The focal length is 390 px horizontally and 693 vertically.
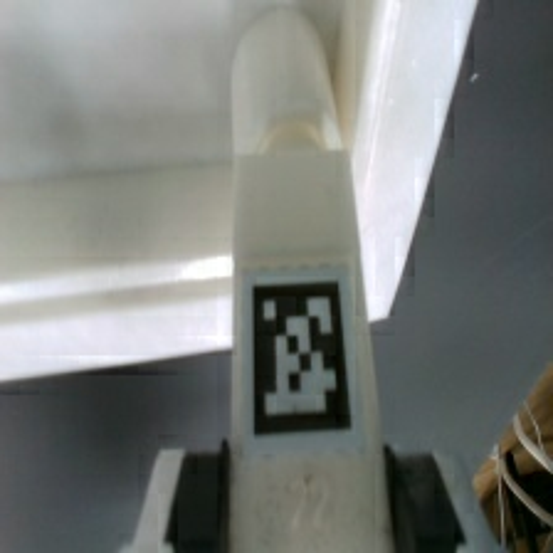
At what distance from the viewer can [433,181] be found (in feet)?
0.557

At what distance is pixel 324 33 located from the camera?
0.130 metres

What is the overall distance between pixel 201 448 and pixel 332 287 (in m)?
0.204

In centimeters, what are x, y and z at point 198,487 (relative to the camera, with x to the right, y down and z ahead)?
(-1.5, 2.2, 7.1)

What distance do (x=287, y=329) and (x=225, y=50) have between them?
0.240 feet

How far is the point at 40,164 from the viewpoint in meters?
0.141

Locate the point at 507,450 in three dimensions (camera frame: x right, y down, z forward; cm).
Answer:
(122.1, 54.0, 210.7)

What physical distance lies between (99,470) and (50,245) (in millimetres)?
152

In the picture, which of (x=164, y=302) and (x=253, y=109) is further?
(x=164, y=302)

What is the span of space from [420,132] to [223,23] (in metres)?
0.064

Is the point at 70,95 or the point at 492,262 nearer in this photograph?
the point at 70,95

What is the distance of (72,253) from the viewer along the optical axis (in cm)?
13.5

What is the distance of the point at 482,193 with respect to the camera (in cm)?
17.7

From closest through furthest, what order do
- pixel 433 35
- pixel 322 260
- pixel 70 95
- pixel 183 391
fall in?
pixel 322 260, pixel 433 35, pixel 70 95, pixel 183 391

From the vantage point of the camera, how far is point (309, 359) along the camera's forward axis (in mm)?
75

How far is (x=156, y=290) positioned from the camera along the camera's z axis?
0.451 feet

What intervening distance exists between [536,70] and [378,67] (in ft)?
0.278

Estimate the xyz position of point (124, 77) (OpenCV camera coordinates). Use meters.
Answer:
(-0.051, -0.036, 0.129)

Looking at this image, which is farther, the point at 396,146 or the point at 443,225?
the point at 443,225

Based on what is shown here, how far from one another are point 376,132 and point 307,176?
3.9cm

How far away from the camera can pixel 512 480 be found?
2127 millimetres

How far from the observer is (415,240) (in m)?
0.187

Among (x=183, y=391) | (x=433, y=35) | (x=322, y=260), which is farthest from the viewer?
(x=183, y=391)
